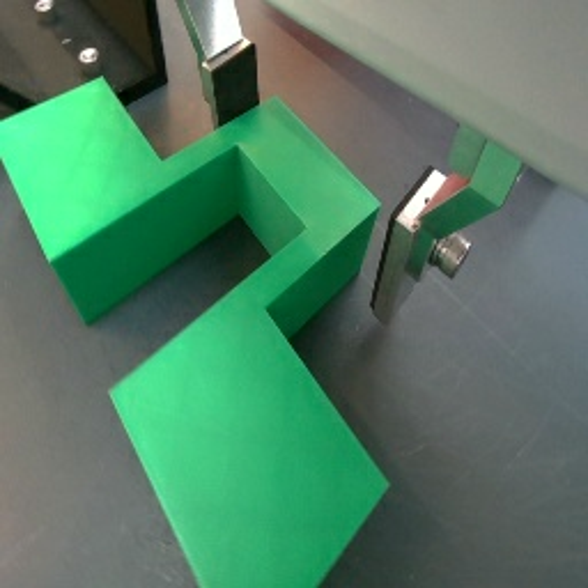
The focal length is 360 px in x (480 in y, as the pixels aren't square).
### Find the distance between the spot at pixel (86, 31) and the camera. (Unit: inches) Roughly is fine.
8 in

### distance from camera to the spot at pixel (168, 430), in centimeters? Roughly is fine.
9 cm

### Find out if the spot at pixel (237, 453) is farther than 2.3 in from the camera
yes

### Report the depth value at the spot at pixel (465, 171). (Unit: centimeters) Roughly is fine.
9 cm

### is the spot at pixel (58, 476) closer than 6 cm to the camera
no

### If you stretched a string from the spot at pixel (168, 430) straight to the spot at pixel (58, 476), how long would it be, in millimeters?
50 mm

